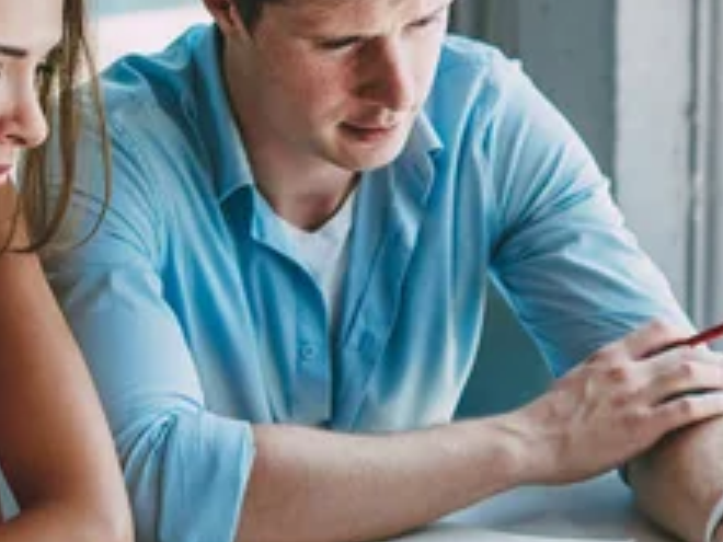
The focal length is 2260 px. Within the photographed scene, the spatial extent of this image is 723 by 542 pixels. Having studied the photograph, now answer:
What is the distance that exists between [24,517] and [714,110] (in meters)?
1.47

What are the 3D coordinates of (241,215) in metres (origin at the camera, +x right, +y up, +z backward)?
(-0.10, 0.05, -1.92)

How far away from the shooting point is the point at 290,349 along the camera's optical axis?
1.96 metres

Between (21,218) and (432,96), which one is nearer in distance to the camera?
(21,218)

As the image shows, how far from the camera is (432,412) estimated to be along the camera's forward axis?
6.75ft

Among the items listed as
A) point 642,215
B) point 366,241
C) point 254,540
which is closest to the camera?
point 254,540

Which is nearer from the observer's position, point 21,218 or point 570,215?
point 21,218

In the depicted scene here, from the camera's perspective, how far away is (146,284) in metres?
1.77

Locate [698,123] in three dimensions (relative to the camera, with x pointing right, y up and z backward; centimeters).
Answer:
(41, 18, -279)

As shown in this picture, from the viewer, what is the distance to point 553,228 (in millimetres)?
2003

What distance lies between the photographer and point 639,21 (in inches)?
108

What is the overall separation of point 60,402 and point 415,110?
1.28ft

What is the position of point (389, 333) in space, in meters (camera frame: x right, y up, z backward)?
(0.02, -0.05, -1.99)

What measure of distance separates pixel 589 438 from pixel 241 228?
37 cm

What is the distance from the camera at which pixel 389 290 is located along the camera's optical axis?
1978 mm

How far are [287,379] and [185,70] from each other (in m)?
0.28

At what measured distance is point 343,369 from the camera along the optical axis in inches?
78.0

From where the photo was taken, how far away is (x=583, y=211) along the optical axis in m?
2.02

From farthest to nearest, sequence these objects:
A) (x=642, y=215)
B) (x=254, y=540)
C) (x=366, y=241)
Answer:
(x=642, y=215) > (x=366, y=241) > (x=254, y=540)

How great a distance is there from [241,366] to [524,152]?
0.32 m

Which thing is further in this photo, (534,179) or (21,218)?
(534,179)

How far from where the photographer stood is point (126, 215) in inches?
71.5

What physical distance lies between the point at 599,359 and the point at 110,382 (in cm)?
39
